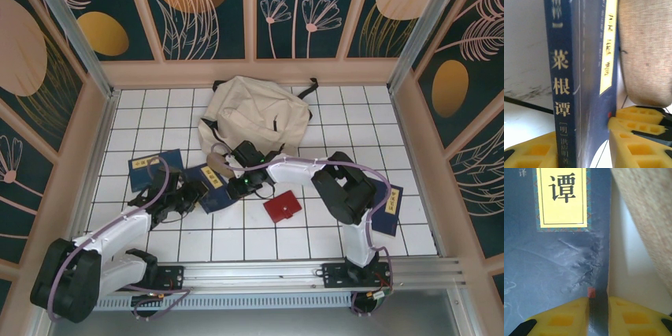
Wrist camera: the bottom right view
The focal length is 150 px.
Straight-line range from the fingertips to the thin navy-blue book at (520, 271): 5 centimeters.
